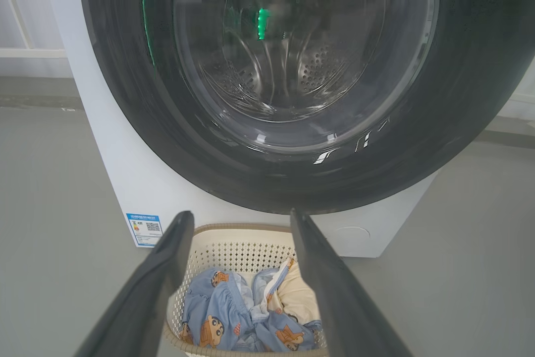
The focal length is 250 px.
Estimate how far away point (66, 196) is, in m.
0.713
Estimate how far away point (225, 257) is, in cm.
53.2
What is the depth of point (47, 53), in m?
1.070
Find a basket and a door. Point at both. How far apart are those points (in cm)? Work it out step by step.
Basket: at (240, 253), depth: about 53.2 cm
Door: at (428, 124), depth: about 33.0 cm
Difference across the image: about 35.6 cm
Depth difference = 53.2 - 33.0 = 20.2 cm
Distance = sqrt(difference across the image^2 + depth difference^2) = sqrt(35.6^2 + 20.2^2) = 40.9 cm
